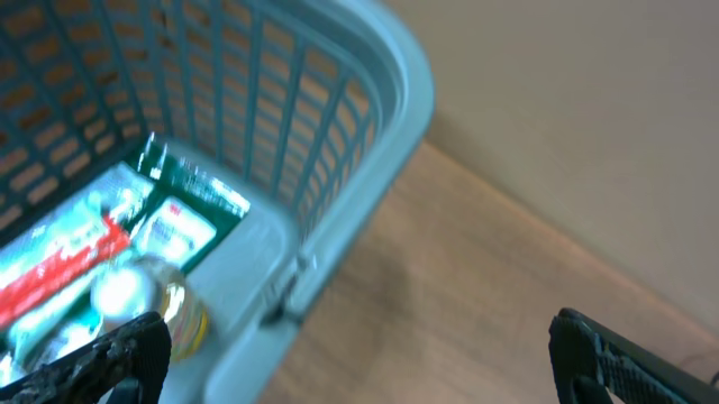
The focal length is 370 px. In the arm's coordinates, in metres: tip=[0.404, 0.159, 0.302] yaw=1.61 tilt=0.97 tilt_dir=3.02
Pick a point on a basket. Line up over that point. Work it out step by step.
Basket: pixel (281, 88)
Where the gripper would land: (282, 381)
Gap right in the picture ~ -0.035 m
Gap up in the picture ~ 0.192 m
Picture right, in the arm's axes = (cos(yaw), sin(yaw)) = (cos(1.61), sin(1.61)) = (-0.039, 0.999)
Picture up, in the arm's axes = (-sin(yaw), cos(yaw)) = (-0.999, -0.039)
Move = gap right * picture right + gap up * picture up = -0.035 * (-0.039, 0.999) + 0.192 * (-0.999, -0.039) = (-0.190, -0.042) m
Target = tip + move = (0.404, 0.159) + (-0.190, -0.042) = (0.214, 0.117) m
Length of the move = sqrt((-0.190)**2 + (-0.042)**2) = 0.195 m
Already lined up (within 0.02 m)? 0.195 >= 0.02, so no
